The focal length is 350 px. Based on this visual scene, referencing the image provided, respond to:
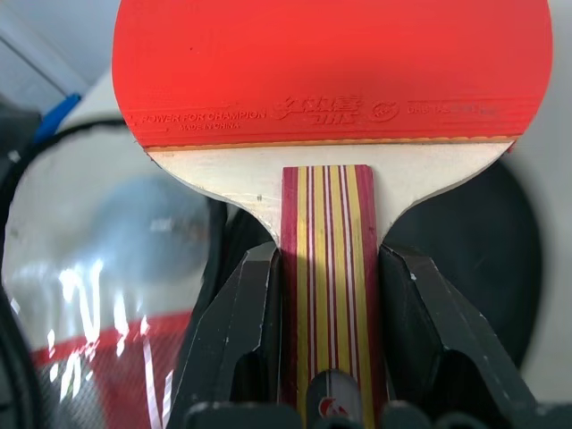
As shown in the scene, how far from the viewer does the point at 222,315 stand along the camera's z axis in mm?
65

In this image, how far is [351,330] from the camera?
0.250 feet

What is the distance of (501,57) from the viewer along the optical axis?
0.103 m

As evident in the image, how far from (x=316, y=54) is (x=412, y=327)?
82 millimetres

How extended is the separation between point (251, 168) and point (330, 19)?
0.051m

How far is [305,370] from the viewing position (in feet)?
0.242

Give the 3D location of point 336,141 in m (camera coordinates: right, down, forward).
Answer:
(0.016, -0.021, 0.103)

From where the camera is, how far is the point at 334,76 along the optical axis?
0.106m

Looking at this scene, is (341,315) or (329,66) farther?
(329,66)

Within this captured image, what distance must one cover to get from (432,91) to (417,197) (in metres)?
0.033

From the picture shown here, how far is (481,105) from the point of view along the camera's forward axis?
4.05 inches

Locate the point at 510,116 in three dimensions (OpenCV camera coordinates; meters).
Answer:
(0.067, -0.029, 0.102)

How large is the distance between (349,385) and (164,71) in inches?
4.01

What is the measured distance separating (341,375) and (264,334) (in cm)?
2.3

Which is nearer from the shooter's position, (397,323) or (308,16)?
(397,323)

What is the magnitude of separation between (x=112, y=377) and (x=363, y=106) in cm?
21.1

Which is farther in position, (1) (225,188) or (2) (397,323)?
(1) (225,188)

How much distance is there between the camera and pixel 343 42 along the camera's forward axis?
0.345ft

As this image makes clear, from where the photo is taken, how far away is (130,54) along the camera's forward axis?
111 mm

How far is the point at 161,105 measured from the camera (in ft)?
0.357

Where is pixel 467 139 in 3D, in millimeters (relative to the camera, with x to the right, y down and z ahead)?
(55, -22, 103)
